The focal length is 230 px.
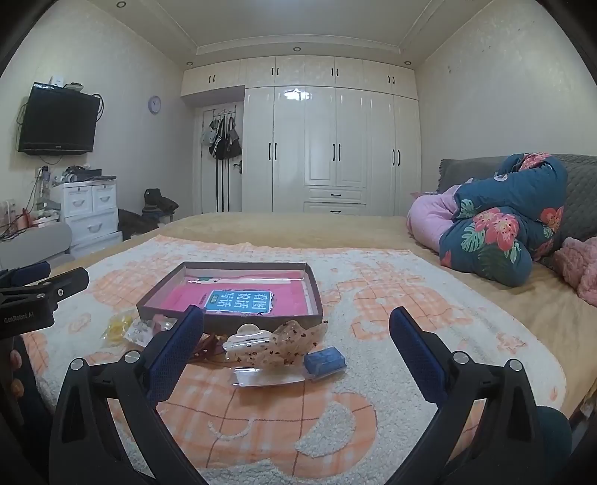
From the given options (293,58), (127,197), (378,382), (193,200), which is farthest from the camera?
(193,200)

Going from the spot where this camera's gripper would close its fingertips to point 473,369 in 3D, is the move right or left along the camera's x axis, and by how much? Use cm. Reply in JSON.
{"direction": "right", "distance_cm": 5.8}

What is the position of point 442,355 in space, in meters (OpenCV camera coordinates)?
(0.053, 0.040, 0.064)

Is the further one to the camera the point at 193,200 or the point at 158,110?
the point at 193,200

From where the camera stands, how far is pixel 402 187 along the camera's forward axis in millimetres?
2710

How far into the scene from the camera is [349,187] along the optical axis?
9.062 feet

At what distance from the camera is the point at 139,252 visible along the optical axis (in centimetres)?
66.3

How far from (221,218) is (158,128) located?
1.851 meters

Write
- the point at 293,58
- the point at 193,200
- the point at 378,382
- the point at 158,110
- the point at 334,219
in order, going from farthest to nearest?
the point at 193,200 > the point at 293,58 > the point at 158,110 > the point at 334,219 > the point at 378,382

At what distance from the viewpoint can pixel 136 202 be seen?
2.030m

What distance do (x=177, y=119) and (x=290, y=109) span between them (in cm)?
161.4

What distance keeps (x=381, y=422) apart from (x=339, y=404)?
0.164 ft

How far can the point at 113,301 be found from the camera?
0.351m

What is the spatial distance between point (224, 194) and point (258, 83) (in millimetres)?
1742

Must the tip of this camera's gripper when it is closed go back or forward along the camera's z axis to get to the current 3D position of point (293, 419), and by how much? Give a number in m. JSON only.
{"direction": "forward", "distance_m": 0.045}

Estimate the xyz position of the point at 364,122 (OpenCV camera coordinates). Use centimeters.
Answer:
(86.7, -157.7, 254.2)

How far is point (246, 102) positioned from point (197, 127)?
1.103 meters

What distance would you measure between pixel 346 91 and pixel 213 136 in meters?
2.052

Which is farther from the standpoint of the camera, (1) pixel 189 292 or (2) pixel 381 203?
(2) pixel 381 203

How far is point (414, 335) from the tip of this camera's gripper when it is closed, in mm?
68

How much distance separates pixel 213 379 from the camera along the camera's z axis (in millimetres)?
220

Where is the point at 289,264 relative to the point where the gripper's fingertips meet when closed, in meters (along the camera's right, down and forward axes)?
(-0.017, 0.007, 0.400)

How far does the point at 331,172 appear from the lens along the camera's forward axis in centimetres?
273.1

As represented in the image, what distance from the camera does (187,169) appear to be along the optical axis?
311.9cm

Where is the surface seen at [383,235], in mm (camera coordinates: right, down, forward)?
(440, -52, 1101)

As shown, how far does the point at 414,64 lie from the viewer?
7.001 ft

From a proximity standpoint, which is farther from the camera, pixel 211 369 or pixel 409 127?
pixel 409 127
